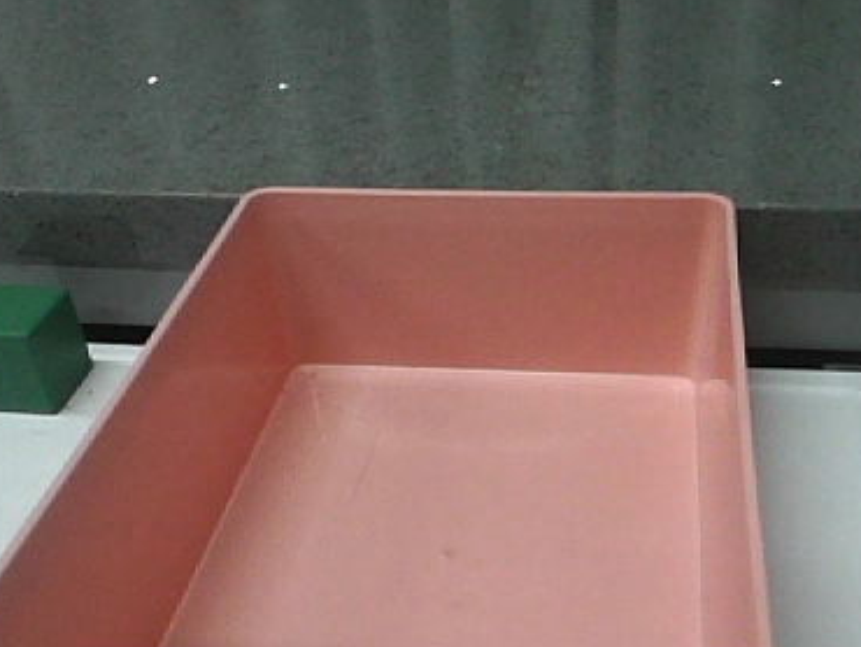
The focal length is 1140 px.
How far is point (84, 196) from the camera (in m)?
0.601
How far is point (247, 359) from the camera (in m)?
0.561
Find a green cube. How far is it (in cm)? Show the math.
Location: (17, 350)
Edges: (16, 285), (16, 410)
Apparent size = 410 - 285 = 125 px
Actual size ~ 6.7 cm
Depth = focal length * actual size / apparent size = 1140 * 6.7 / 125 = 61.1 cm
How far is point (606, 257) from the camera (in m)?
0.566
